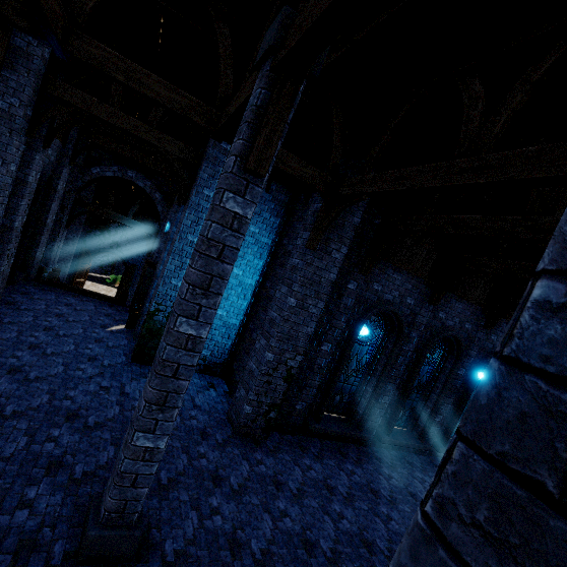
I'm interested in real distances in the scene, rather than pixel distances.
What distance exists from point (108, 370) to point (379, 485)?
8368 mm

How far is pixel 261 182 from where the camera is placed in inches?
159

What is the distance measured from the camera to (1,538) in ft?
12.8

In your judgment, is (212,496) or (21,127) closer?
(212,496)

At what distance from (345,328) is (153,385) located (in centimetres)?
672

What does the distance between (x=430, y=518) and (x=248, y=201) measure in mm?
3711

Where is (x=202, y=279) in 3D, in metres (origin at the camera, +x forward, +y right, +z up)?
(3.98, -1.01, 0.04)

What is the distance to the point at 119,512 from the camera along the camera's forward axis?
414cm

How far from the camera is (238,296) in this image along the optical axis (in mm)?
11389

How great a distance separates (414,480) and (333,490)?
3758 mm

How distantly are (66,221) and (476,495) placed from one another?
20.2 meters

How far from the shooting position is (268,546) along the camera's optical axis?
550 cm

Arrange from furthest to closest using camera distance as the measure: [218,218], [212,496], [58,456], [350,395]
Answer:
[350,395], [212,496], [58,456], [218,218]

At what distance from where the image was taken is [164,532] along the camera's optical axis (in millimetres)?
4916

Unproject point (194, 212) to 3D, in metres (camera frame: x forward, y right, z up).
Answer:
(9.99, -2.77, 2.17)

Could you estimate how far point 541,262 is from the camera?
77 cm

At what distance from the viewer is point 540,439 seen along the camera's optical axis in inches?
24.5

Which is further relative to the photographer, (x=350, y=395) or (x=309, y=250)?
(x=350, y=395)

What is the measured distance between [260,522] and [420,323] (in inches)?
299

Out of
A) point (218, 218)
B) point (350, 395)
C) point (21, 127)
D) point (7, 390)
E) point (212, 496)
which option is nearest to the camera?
point (218, 218)

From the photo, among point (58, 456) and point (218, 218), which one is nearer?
point (218, 218)

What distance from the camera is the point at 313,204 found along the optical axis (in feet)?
29.3

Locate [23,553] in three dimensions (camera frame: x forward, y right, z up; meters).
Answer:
(3.84, -3.33, -3.45)
